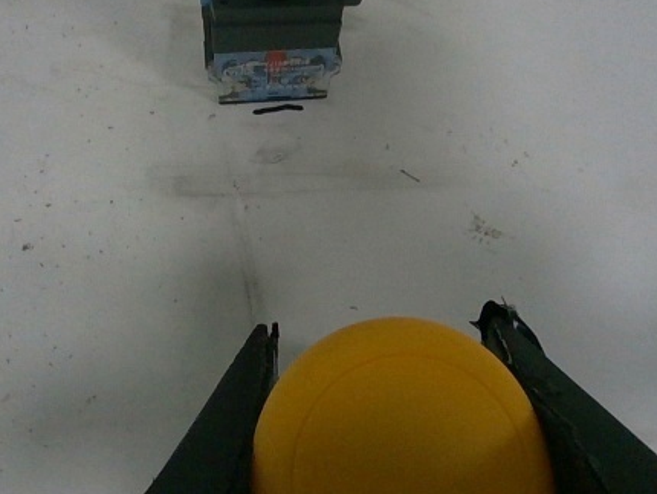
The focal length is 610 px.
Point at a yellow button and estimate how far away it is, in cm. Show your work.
Position in the image: (399, 439)
Opposite edges: (255, 436), (541, 436)
Size in the image = 541 - 255 = 286 px
Physical size ≈ 3.5 cm
Depth = focal length · physical size / size in the image = 610 · 3.5 / 286 = 7.5 cm
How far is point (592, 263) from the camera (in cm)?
16.7
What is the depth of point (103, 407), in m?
0.141
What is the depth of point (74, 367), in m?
0.144
